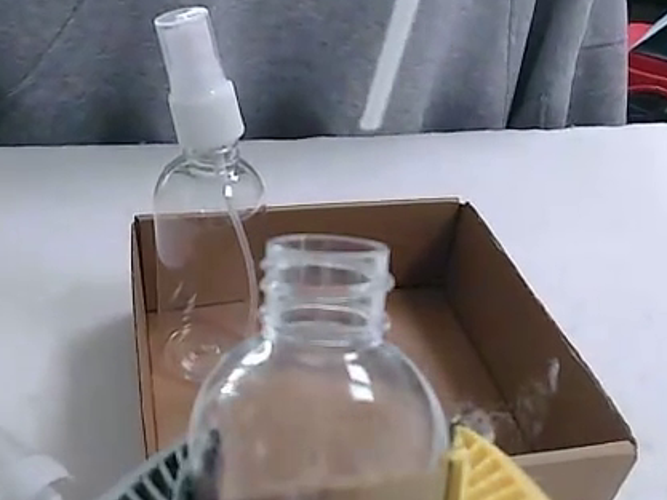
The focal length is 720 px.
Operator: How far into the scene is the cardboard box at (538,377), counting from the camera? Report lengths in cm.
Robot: Roughly 36.1 centimeters
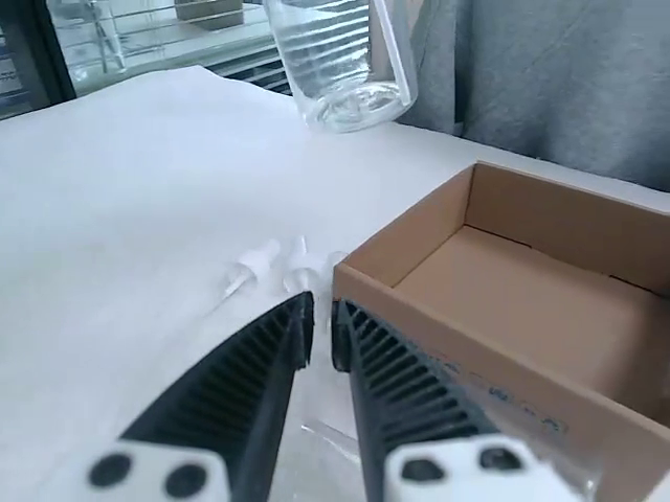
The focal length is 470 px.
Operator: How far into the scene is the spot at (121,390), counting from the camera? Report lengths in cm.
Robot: Roughly 27.1 centimeters
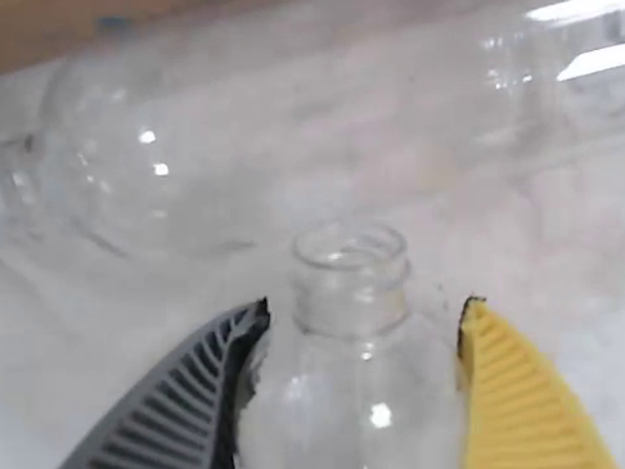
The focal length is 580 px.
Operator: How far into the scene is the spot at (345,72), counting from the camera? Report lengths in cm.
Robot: Roughly 13.2 centimeters
